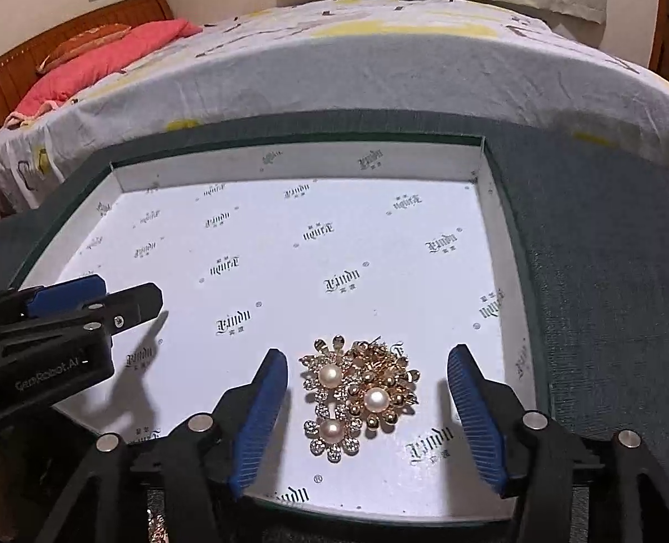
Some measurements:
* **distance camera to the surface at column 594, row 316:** 135 mm.
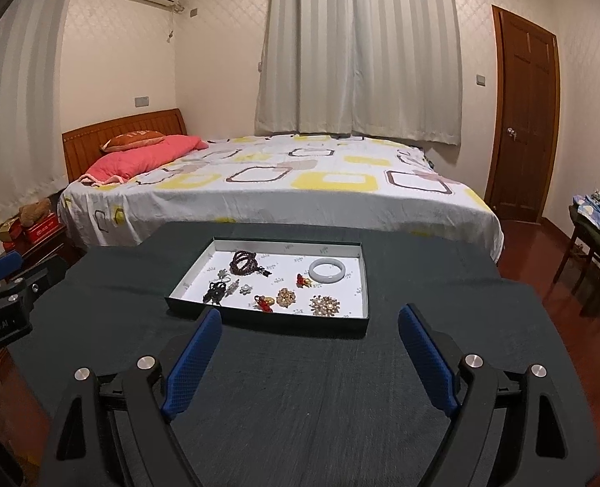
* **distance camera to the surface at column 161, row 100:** 1820 mm.
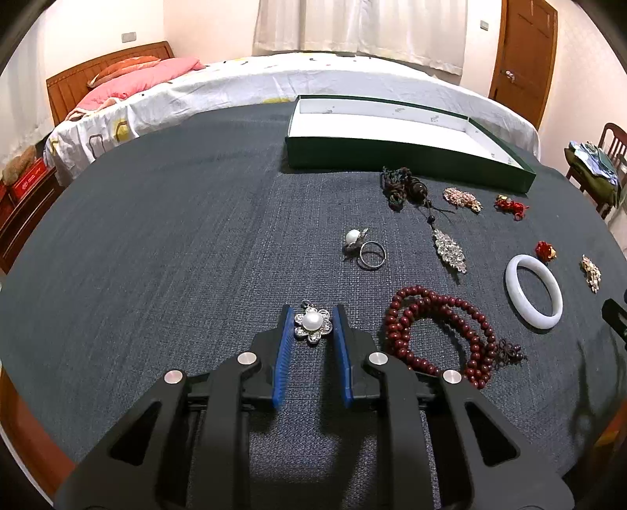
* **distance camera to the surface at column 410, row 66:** 1340 mm.
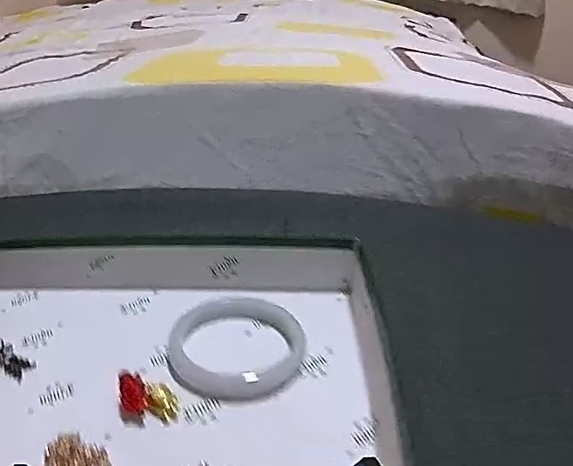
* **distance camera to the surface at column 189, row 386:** 242 mm.
